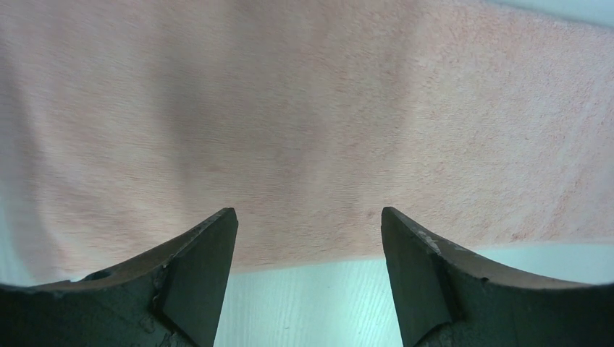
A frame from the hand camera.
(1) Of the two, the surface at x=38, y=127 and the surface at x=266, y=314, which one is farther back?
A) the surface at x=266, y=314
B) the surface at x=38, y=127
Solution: A
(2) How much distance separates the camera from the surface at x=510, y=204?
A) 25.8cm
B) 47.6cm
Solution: A
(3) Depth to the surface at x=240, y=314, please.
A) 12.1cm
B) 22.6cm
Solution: B
